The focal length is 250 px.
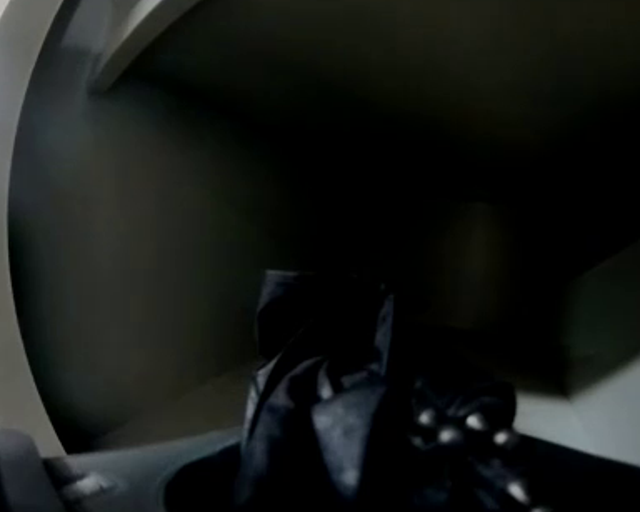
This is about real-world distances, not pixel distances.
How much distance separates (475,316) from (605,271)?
0.190m

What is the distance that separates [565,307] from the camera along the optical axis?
0.571 ft

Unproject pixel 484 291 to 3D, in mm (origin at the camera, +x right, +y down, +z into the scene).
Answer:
(218, 42, 287)

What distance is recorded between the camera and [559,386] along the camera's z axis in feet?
0.480

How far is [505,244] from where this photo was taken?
27.3 centimetres

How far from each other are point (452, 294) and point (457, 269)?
0.036 metres

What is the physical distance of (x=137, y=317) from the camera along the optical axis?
133 mm

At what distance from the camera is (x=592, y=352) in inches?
4.49

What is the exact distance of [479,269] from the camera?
0.292 meters

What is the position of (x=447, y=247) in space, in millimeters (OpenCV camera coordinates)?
(171, -15, 314)

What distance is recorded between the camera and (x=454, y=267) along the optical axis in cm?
31.0

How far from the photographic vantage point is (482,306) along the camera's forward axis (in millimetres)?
287

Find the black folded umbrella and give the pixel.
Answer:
(324, 412)
